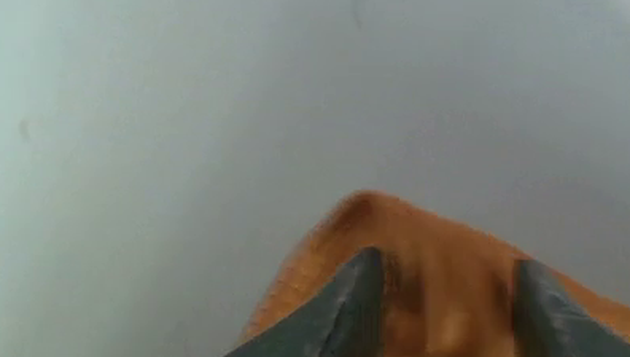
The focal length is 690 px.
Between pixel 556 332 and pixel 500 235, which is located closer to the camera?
pixel 556 332

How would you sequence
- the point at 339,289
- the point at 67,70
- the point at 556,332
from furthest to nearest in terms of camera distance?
1. the point at 67,70
2. the point at 339,289
3. the point at 556,332

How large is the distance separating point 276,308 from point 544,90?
13.6cm

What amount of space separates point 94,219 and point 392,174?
10.9 centimetres

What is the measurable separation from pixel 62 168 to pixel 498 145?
160 mm

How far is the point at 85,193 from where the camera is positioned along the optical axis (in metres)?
0.263

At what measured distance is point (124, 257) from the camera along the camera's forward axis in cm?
26.8

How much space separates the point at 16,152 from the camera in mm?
260

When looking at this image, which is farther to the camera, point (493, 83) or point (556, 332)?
point (493, 83)

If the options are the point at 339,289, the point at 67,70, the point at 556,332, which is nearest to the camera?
the point at 556,332

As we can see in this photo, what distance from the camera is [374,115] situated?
0.862 feet

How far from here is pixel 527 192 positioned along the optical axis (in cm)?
27.1

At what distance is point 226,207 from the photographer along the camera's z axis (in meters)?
0.266

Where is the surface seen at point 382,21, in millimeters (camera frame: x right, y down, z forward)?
(26, -59, 257)

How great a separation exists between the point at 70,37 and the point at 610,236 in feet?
0.723

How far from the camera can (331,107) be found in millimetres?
262

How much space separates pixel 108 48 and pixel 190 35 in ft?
0.089

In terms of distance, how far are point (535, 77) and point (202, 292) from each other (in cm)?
15.4

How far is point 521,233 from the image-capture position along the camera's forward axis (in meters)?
0.273

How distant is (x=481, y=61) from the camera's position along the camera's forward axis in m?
0.261

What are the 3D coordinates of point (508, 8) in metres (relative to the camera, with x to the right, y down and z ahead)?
(0.075, -0.066, 0.258)

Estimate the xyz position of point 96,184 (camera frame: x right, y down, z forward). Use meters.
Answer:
(-0.076, 0.002, 0.263)

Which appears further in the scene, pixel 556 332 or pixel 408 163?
pixel 408 163
